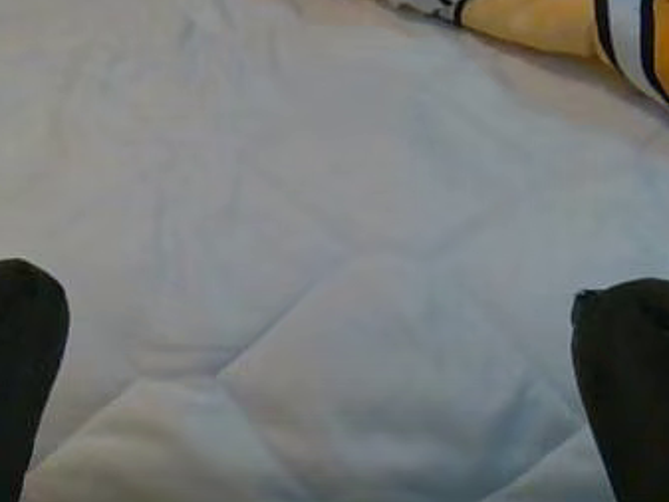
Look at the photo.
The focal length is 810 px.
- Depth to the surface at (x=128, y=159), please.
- around 431 millimeters
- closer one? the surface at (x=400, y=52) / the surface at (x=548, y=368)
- the surface at (x=548, y=368)
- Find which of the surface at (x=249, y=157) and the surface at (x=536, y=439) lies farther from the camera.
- the surface at (x=249, y=157)
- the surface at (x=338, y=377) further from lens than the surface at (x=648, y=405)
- yes
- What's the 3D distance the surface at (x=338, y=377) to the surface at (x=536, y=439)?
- around 83 millimeters
